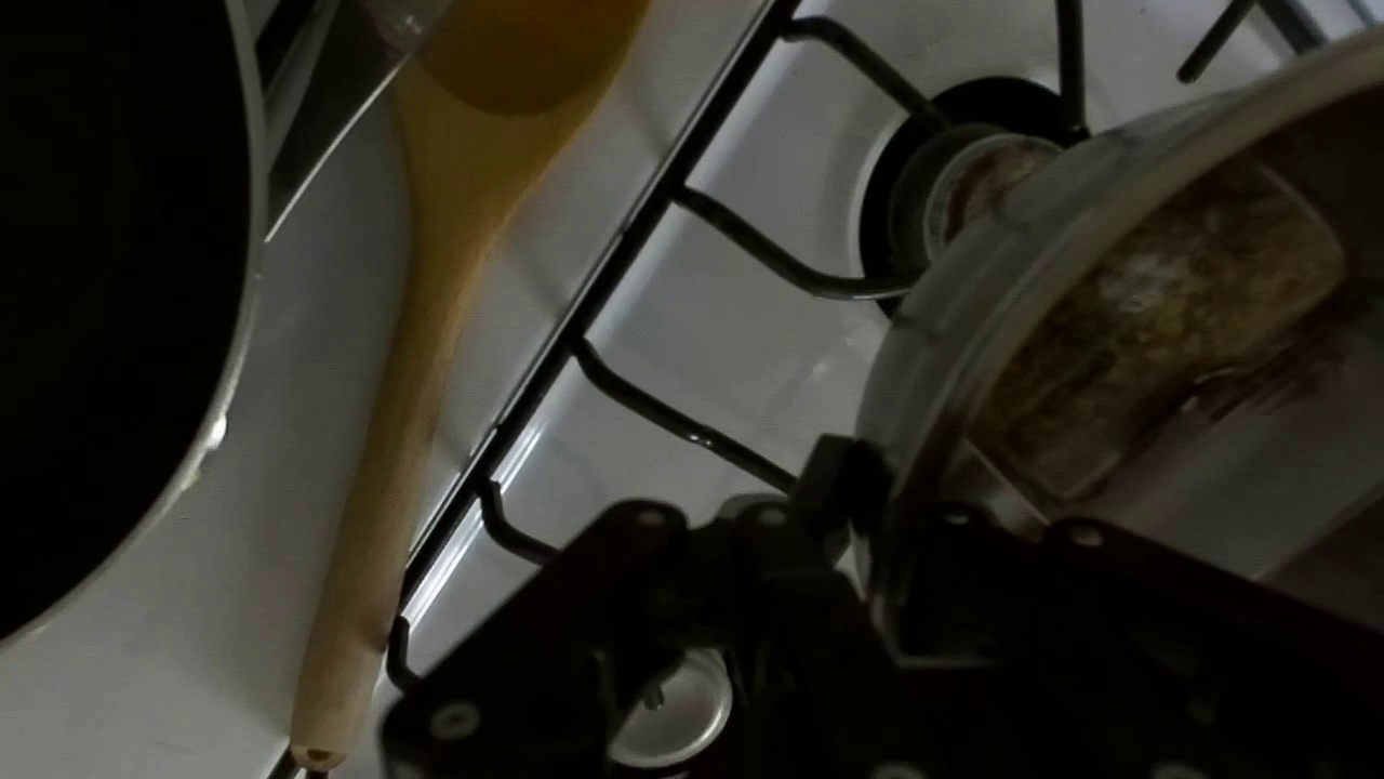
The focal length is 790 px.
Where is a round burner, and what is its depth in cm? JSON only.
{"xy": [1007, 133], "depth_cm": 28.1}
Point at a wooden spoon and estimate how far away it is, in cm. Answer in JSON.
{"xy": [502, 84], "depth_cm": 20.6}
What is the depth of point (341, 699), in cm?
25.5
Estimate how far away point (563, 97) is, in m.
0.21
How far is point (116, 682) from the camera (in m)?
0.25
